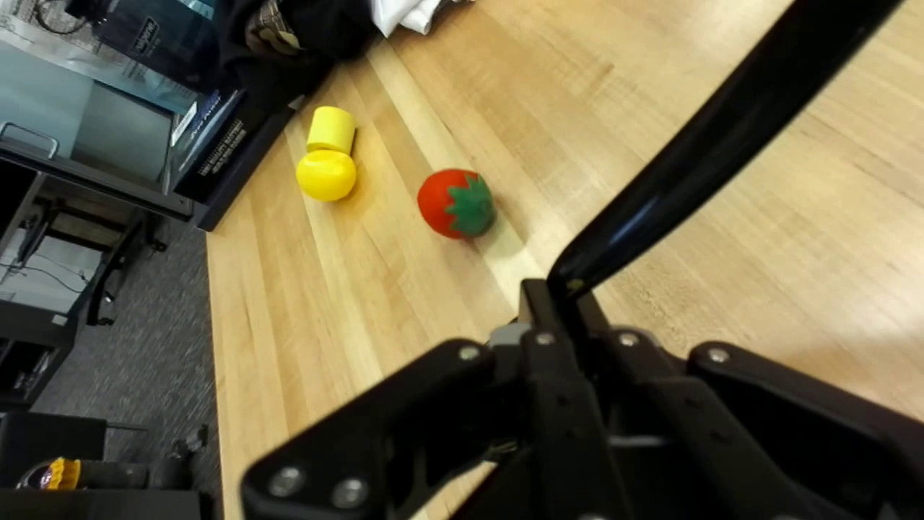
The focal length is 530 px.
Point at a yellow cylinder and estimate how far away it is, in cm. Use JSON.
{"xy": [332, 130], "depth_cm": 45.5}
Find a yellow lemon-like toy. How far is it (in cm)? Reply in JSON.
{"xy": [325, 175], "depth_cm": 42.8}
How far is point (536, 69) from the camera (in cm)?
35.2
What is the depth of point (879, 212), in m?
0.200
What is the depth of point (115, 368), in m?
3.744
